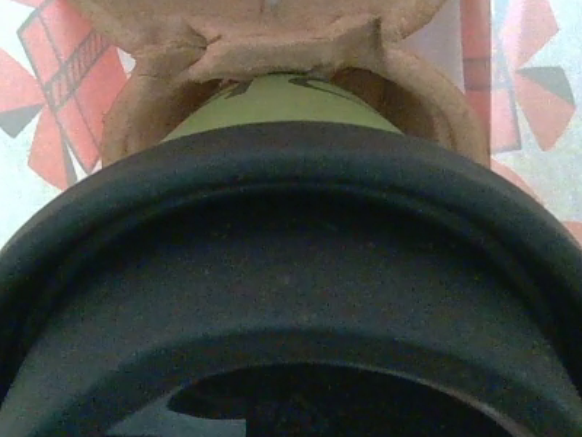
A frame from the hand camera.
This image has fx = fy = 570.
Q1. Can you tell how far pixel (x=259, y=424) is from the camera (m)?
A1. 0.070 meters.

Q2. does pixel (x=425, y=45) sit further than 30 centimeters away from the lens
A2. No.

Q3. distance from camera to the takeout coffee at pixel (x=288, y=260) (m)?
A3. 0.057 meters.

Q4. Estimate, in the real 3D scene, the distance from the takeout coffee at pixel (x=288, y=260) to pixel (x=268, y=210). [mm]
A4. 8 millimeters.

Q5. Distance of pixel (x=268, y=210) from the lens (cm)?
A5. 6.3 centimeters.

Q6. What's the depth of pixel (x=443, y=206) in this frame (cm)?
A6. 6.3 centimeters.

